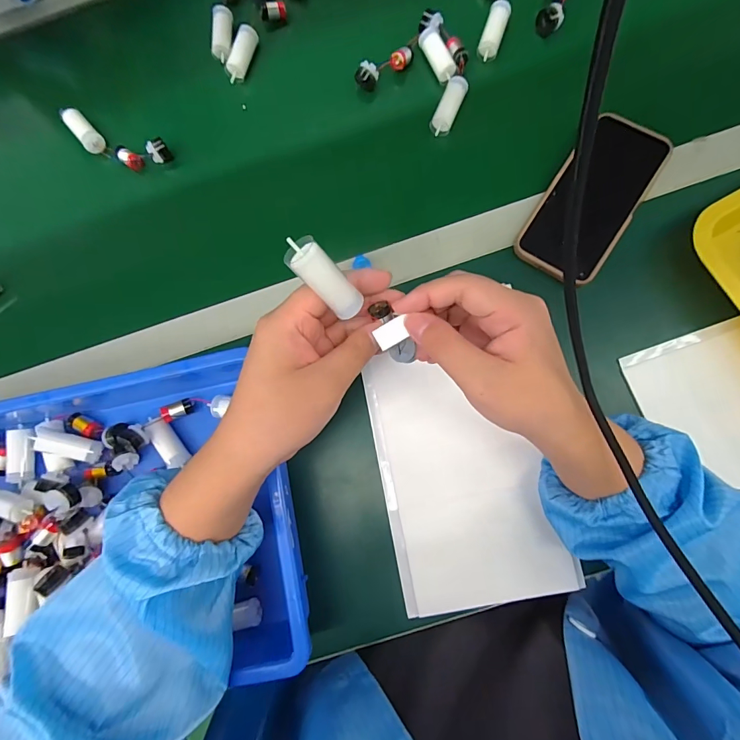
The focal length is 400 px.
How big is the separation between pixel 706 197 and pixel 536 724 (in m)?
0.418

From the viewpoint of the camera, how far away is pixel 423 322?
248mm

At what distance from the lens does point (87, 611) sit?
22.1cm

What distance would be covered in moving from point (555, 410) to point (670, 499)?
9.3cm

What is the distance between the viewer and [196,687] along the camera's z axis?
0.256m

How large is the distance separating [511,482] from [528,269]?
19.5cm

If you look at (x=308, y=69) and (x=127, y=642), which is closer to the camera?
(x=127, y=642)

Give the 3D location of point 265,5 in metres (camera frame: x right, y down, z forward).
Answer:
(-0.115, -0.398, 0.432)

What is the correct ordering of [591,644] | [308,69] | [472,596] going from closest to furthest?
[591,644], [472,596], [308,69]

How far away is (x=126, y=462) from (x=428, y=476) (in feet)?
0.888

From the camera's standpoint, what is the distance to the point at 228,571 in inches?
9.28

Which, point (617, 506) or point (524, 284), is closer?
point (617, 506)

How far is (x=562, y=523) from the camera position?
0.295 meters

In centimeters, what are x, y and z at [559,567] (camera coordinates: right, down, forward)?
(15.9, 16.6, 33.1)

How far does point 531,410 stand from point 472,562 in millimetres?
178

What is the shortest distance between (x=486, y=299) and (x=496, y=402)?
0.062 metres

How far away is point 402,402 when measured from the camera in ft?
1.172

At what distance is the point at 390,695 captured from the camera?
0.267m

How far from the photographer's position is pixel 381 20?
0.433 m

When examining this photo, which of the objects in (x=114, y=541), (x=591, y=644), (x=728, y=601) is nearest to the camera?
(x=114, y=541)

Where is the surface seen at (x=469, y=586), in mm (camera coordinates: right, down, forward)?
(86, 186, 339)

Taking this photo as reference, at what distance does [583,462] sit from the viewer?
0.823 ft

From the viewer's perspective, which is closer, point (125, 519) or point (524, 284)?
point (125, 519)
